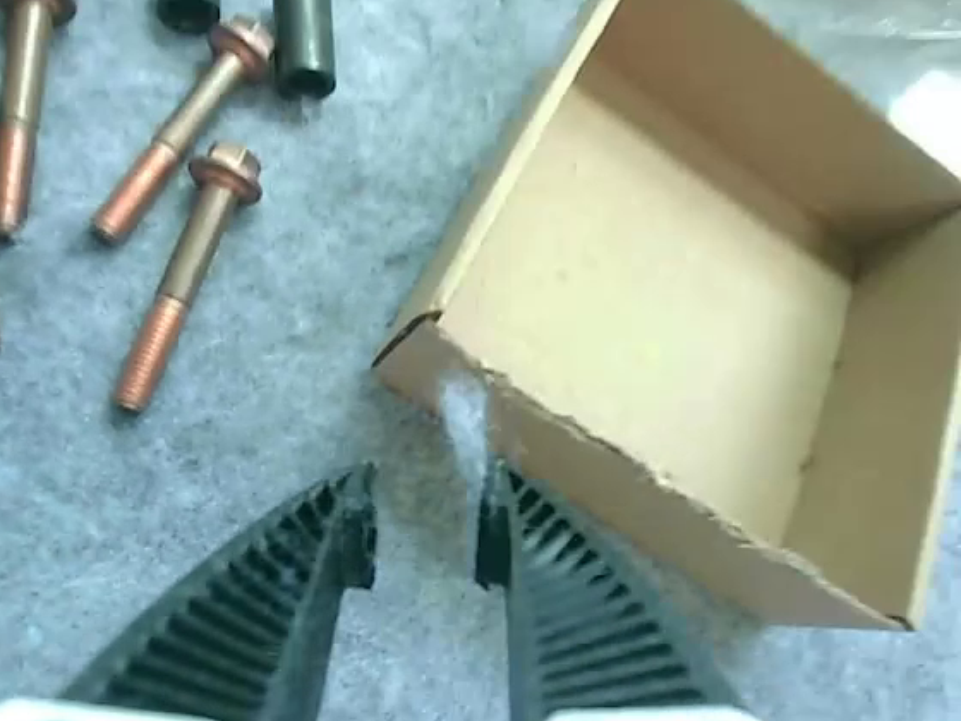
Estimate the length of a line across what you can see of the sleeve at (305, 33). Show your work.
Actual span ≈ 1.7 cm
Opposite edges: (273, 33), (332, 33)
Span in pixels = 332 − 273 = 59 px
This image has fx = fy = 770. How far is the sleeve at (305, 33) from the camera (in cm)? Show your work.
Distance = focal length × actual span / span in pixels = 770 × 1.7 / 59 = 22.2 cm
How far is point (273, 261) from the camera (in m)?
0.22
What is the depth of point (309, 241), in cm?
22.3
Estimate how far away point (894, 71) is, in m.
0.34
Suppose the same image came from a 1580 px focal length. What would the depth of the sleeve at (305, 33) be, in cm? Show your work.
Distance = focal length × actual span / span in pixels = 1580 × 1.7 / 59 = 45.5 cm
